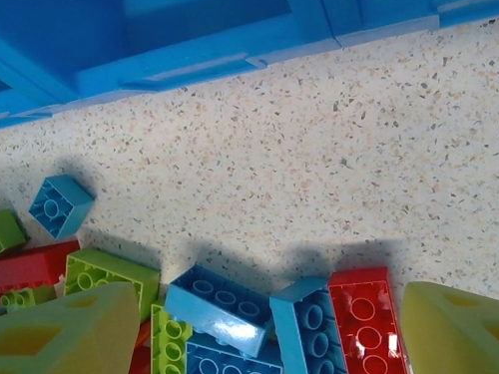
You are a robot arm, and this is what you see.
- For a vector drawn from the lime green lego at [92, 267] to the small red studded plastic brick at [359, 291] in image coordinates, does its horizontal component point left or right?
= right
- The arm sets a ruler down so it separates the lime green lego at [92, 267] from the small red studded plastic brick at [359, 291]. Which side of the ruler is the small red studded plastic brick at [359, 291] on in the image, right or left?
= right
